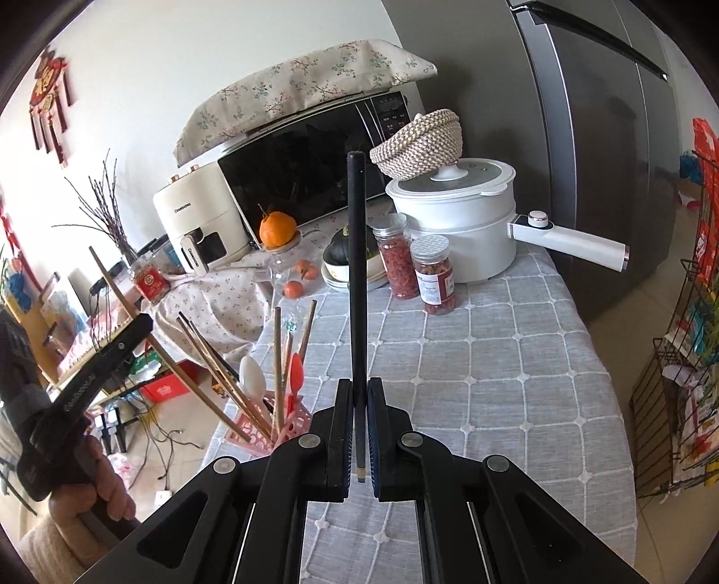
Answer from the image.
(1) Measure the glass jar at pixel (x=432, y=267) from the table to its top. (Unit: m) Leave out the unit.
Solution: 0.116
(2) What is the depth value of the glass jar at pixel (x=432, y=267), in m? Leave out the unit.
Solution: 0.390
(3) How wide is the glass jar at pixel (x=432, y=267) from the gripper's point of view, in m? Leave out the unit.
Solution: 0.055
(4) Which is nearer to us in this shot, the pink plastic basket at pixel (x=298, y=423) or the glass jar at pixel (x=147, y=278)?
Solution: pink plastic basket
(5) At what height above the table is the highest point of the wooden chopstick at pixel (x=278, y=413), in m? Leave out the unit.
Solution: 0.123
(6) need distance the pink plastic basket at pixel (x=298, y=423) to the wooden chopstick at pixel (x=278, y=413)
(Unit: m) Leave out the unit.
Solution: 0.033
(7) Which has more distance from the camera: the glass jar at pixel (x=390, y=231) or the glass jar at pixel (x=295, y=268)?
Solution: glass jar at pixel (x=295, y=268)
